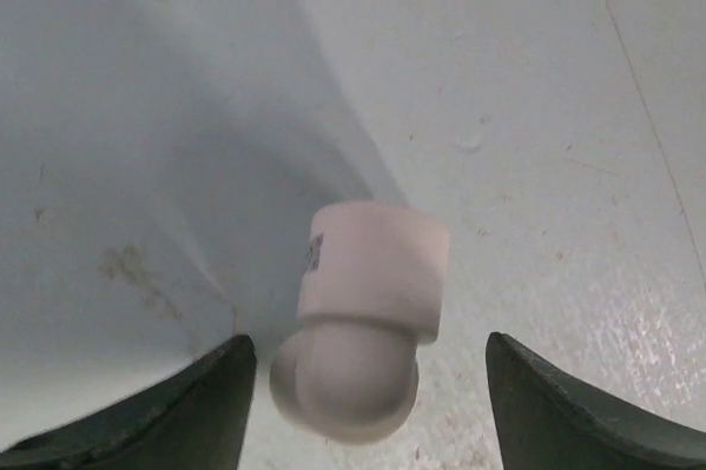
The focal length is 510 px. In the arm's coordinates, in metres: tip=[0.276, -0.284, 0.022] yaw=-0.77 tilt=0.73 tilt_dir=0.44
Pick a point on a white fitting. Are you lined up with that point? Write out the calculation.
White fitting: at (343, 373)
Going straight down, the gripper lands at: (365, 344)
Offset right in the image ~ -0.013 m
Offset up in the image ~ 0.004 m
Image right, in the arm's axes = (cos(yaw), sin(yaw)) = (cos(-0.77), sin(-0.77)) = (0.718, -0.696)
Image up, in the arm's axes = (-sin(yaw), cos(yaw)) = (0.696, 0.718)
Move = offset right * image right + offset up * image up = -0.013 * (0.718, -0.696) + 0.004 * (0.696, 0.718) = (-0.007, 0.012) m
New position = tip + move = (0.276, -0.284) + (-0.007, 0.012) = (0.269, -0.272) m
Length of the move = sqrt((-0.007)**2 + 0.012**2) = 0.014 m
Lined up (within 0.02 m)? 0.014 < 0.02, so yes
